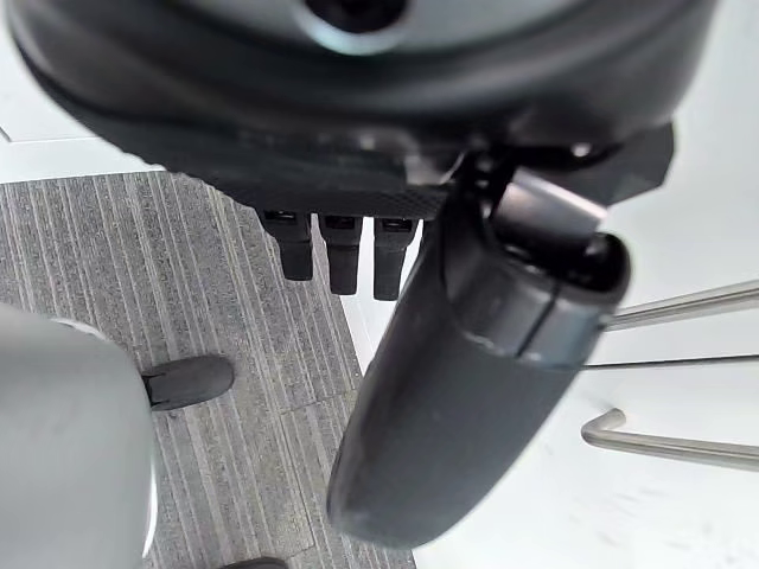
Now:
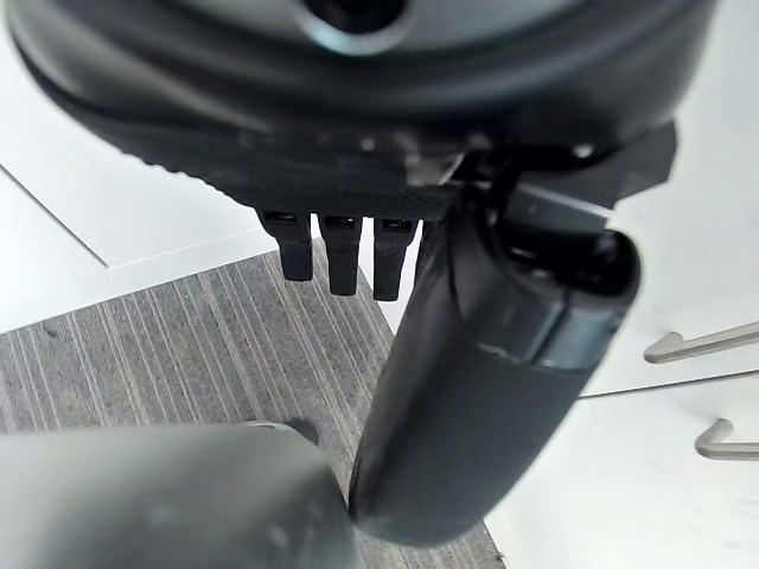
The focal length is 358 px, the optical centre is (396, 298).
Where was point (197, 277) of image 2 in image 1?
[122, 178]
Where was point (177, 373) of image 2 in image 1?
[81, 282]
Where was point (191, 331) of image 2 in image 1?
[105, 237]
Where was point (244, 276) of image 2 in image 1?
[179, 189]
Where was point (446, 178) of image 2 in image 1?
on the gripper
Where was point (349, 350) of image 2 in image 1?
[285, 294]
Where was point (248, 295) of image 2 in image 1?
[179, 211]
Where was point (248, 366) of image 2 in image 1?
[166, 290]
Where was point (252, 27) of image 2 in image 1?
on the gripper
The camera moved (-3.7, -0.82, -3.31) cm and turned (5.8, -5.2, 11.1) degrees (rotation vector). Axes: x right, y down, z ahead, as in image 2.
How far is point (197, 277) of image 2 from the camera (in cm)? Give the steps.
Match in image 1: (122, 178)
Lens distortion: small
Without the rotation = (122, 178) rotated by (-5.8, 5.2, -11.1) degrees = (162, 270)
Shift in x = 162 - 197 = -35 px
Pixels from centre = 162 - 396 = -234 px
Depth = (focal length * move right - pixels from centre * move ahead) / shift = (358 * (-3.7) - (-234) * (-3.31)) / (-35) = (-1324.6 - 774.54) / (-35) = -2099.14 / (-35) = 60.0 cm
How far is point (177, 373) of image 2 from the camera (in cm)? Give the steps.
Match in image 1: (81, 282)
Lens distortion: small
Without the rotation = (81, 282) rotated by (-5.8, 5.2, -11.1) degrees = (138, 372)
Shift in x = 138 - 177 = -39 px
Pixels from centre = 138 - 396 = -258 px
Depth = (focal length * move right - pixels from centre * move ahead) / shift = (358 * (-3.7) - (-258) * (-3.31)) / (-39) = (-1324.6 - 853.98) / (-39) = -2178.58 / (-39) = 55.9 cm
